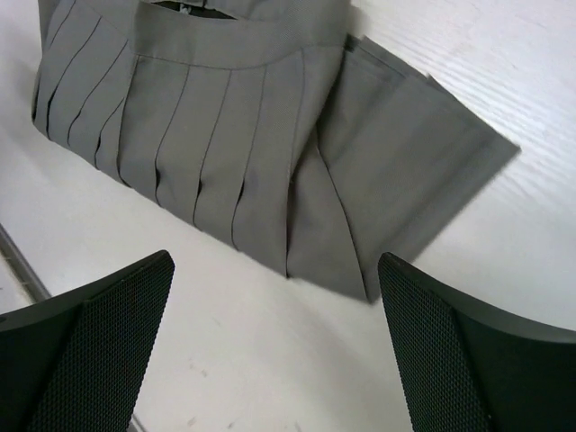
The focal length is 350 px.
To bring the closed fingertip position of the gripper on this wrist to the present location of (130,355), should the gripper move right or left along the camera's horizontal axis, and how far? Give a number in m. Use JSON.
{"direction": "left", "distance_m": 0.044}

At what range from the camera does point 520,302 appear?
216mm

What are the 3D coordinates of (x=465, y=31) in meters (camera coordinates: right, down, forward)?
(0.117, -0.125, 0.229)

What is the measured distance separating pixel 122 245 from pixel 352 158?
0.869 ft

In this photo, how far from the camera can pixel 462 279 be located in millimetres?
231

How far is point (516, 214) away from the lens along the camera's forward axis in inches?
8.54

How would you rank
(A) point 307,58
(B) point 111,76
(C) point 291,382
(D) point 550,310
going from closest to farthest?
(D) point 550,310 < (A) point 307,58 < (C) point 291,382 < (B) point 111,76

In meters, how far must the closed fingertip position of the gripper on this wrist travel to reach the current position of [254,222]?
0.124

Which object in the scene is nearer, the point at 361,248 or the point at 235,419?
the point at 361,248

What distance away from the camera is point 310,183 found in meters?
0.256

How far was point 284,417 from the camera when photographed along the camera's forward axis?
29.1cm

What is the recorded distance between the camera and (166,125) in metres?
0.298

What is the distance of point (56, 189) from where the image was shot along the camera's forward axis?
16.92 inches

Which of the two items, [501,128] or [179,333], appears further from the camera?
[179,333]

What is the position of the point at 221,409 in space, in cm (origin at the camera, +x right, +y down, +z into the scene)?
(-6.1, 17.2, 32.0)

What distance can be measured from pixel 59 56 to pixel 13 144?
0.603ft

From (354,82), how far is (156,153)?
173 mm

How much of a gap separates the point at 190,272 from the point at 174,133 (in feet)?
0.420

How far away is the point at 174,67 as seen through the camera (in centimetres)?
29.6

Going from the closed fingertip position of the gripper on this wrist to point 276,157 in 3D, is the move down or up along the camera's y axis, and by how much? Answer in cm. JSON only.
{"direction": "up", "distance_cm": 6.3}

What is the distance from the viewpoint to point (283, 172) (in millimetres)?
256

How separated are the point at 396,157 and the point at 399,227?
0.047 meters

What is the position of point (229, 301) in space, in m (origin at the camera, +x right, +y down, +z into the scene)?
(-0.053, 0.071, 0.314)

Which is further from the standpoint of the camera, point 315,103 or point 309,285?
point 309,285

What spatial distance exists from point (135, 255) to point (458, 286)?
12.00 inches

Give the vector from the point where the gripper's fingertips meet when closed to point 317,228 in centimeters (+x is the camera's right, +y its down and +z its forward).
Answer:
(2.7, -1.2, 10.3)

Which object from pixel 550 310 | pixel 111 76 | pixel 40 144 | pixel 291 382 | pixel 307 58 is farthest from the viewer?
pixel 40 144
